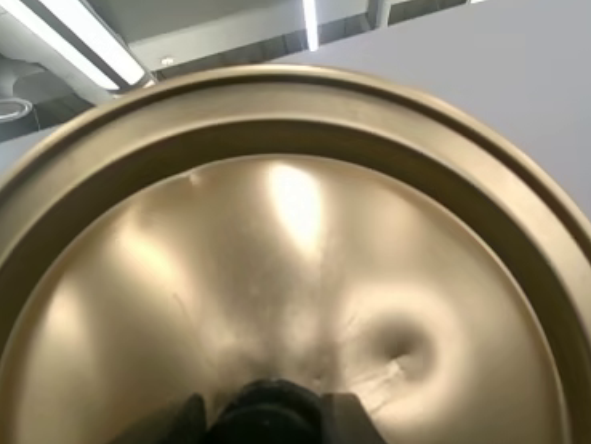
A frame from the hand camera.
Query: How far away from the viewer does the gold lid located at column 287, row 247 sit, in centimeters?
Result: 14.4 cm
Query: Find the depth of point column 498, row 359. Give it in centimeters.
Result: 13.8 cm
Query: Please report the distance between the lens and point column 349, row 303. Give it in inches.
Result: 5.6 in
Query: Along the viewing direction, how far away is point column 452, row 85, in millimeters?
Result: 411 mm
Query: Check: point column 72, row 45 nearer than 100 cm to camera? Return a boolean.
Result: false
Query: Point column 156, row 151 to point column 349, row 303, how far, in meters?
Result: 0.057 m
